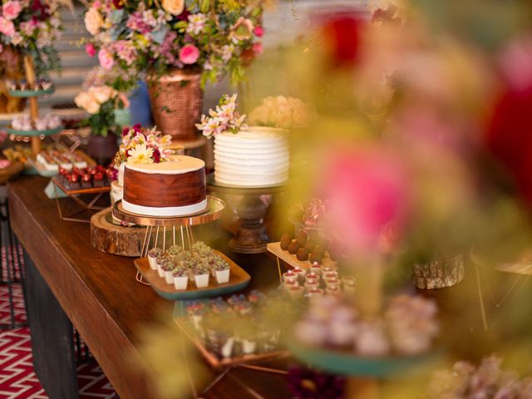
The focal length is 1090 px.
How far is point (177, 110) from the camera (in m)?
3.792
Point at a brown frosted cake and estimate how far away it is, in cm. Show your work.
Position in the image: (165, 187)
Endpoints: (124, 192), (204, 183)
Apparent size = sqrt((204 - 124)^2 + (192 - 183)^2) = 81 px
True size ≈ 20.5 cm
Depth = focal length * true size / apparent size = 1090 * 20.5 / 81 = 275.9 cm
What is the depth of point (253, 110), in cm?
322.3
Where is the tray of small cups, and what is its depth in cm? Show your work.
Position in the image: (191, 273)
Endpoints: (136, 267), (250, 278)
Apparent size = sqrt((250 - 136)^2 + (278 - 267)^2) = 115 px
True size ≈ 26.9 cm
Depth = focal length * true size / apparent size = 1090 * 26.9 / 115 = 255.0 cm
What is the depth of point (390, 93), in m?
1.495
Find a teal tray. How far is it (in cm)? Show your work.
Position in the image: (361, 363)
Endpoints: (294, 357), (435, 360)
Apparent size = sqrt((435 - 294)^2 + (360 - 357)^2) = 141 px
True size ≈ 20.6 cm
Depth = focal length * true size / apparent size = 1090 * 20.6 / 141 = 159.2 cm
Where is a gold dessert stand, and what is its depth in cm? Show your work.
Position in the image: (169, 224)
Endpoints: (116, 218), (221, 214)
Apparent size = sqrt((221 - 116)^2 + (218 - 214)^2) = 105 px
True size ≈ 26.5 cm
Depth = focal length * true size / apparent size = 1090 * 26.5 / 105 = 275.1 cm
